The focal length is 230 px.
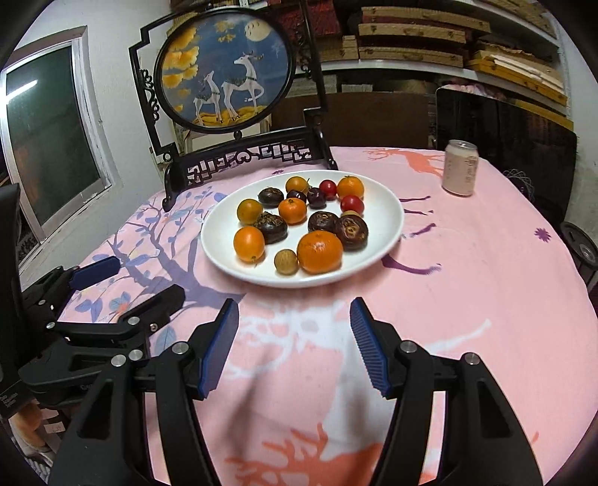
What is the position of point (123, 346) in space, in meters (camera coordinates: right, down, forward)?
(-0.085, 0.050, 0.081)

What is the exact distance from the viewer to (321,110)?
434 millimetres

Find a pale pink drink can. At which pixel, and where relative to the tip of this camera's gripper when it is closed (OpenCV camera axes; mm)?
(461, 168), offset (271, -161, 164)

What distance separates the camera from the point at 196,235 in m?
0.339

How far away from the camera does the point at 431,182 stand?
14.52 inches

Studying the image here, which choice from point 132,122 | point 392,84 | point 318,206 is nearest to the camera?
point 318,206

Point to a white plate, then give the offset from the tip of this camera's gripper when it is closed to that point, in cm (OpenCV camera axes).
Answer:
(388, 221), offset (11.2, -6.4, 13.4)

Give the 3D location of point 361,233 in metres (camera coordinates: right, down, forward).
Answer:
(0.070, -0.011, 0.239)

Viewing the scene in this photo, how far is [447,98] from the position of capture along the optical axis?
0.696 metres

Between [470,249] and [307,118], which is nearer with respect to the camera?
[470,249]

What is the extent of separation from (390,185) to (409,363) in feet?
1.191

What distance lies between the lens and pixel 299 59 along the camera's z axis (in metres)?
0.371

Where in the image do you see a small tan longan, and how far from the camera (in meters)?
(285, 261), 0.222 meters

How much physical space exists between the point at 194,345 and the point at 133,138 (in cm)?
147.2

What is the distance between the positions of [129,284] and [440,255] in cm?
41.4

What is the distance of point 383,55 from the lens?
2.464 ft

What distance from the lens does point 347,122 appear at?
101.3cm

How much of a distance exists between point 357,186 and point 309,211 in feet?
0.257

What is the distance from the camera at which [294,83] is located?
1018mm

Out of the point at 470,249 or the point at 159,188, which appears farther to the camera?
the point at 159,188
